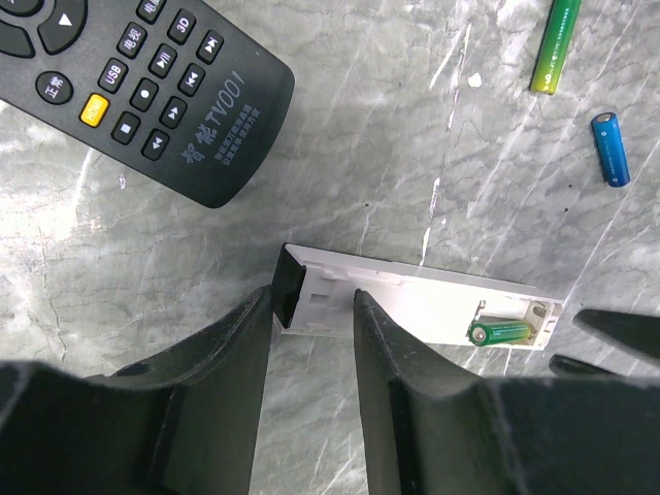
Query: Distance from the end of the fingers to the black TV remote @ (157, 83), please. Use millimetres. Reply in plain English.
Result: Straight-line range from the fingertips to the black TV remote @ (157, 83): 85 millimetres.
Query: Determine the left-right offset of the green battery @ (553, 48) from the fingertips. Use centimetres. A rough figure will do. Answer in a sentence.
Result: The horizontal offset in the image from the tool tip to the green battery @ (553, 48) is 10 centimetres right.
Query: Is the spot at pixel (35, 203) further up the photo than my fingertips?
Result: Yes.
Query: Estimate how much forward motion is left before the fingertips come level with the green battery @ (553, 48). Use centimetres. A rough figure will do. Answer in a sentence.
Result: Ignoring sideways offset, the green battery @ (553, 48) is ahead of the fingertips along the tool axis by 9 centimetres.
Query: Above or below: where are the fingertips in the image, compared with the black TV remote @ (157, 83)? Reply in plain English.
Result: The fingertips appear below the black TV remote @ (157, 83) in the image.
